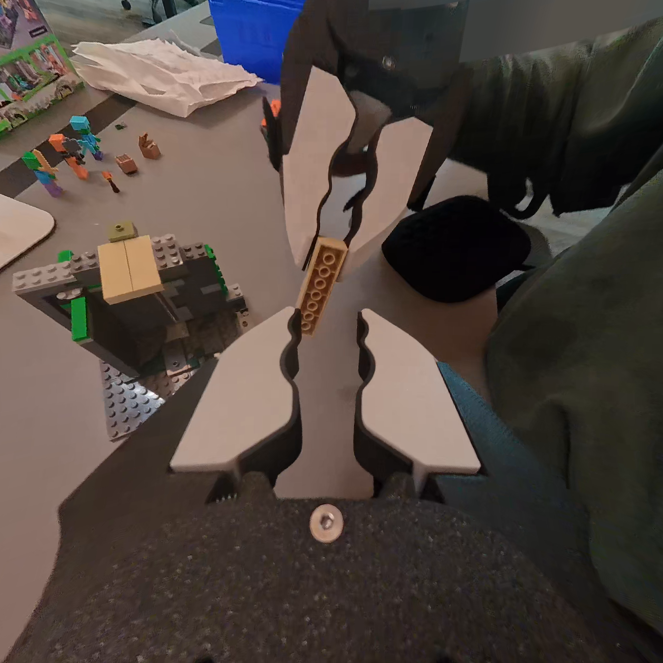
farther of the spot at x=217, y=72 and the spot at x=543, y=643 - The spot at x=217, y=72
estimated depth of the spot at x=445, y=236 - 0.328 meters
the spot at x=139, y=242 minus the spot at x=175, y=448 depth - 0.128 meters
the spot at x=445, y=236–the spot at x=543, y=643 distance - 0.346 meters
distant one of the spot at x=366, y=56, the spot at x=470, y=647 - The spot at x=366, y=56
